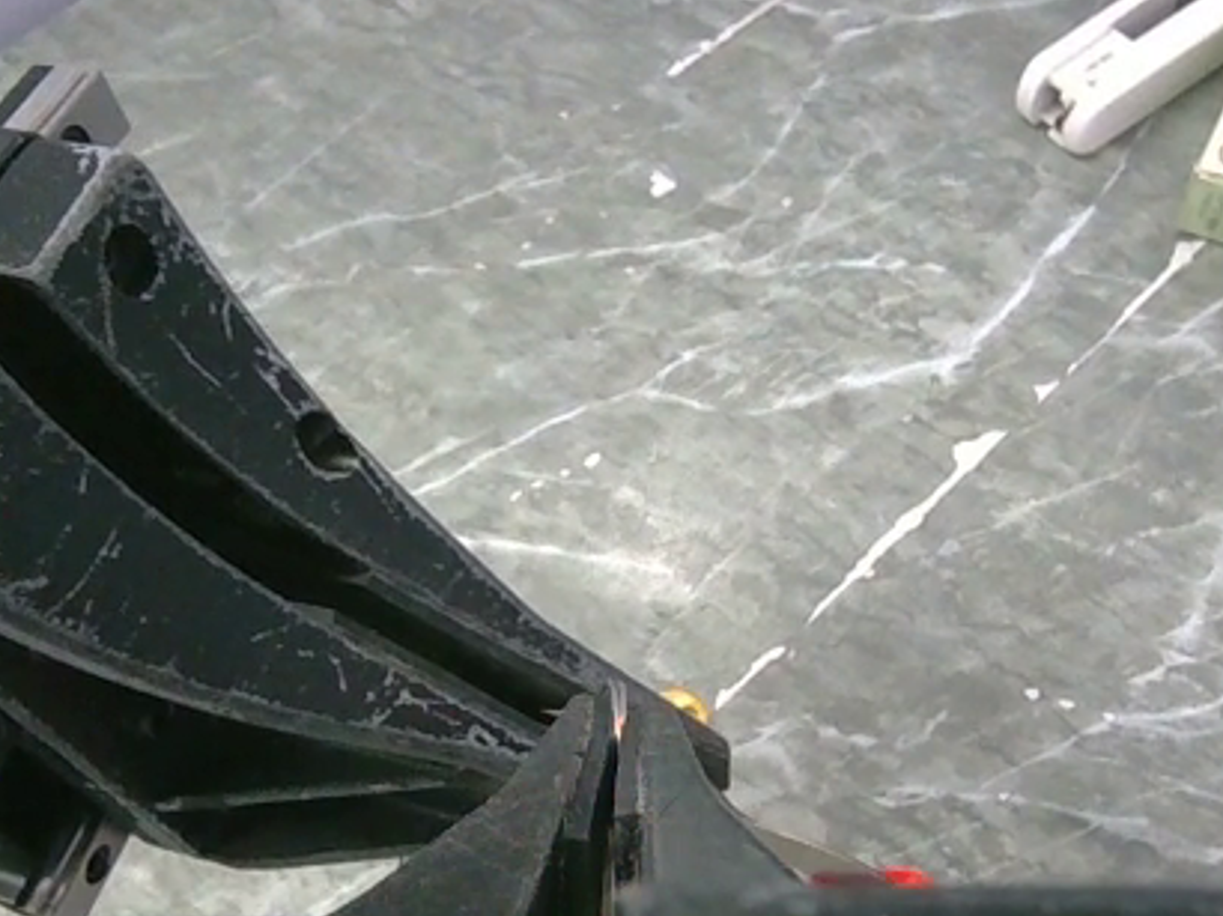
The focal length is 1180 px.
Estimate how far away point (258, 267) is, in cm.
49.3
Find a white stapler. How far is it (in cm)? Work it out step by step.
Location: (1188, 22)
Endpoints: (1111, 3), (1173, 95)
Size in the image = √((1173 − 1111)² + (95 − 3)²) = 111 px
Real size ≈ 4.4 cm
Distance from the camera = focal length × real size / size in the image = 1180 × 4.4 / 111 = 46.8 cm
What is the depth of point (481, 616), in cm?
16.3
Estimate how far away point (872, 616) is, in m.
0.39
